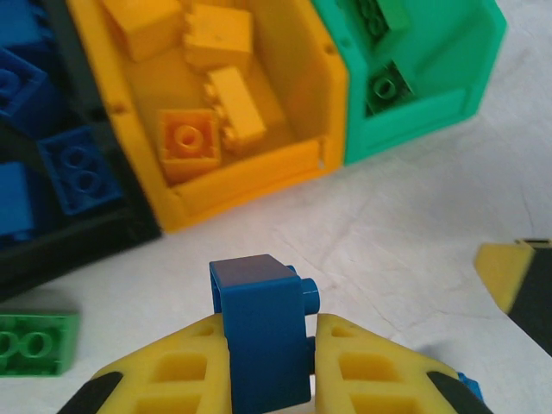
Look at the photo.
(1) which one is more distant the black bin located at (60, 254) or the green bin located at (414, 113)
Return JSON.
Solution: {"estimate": "green bin"}
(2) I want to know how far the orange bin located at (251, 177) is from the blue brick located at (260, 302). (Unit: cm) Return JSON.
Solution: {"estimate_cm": 13.1}
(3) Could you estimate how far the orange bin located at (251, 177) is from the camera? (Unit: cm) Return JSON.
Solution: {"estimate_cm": 20.0}
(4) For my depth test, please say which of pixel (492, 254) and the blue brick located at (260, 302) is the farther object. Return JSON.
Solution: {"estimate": "pixel (492, 254)"}
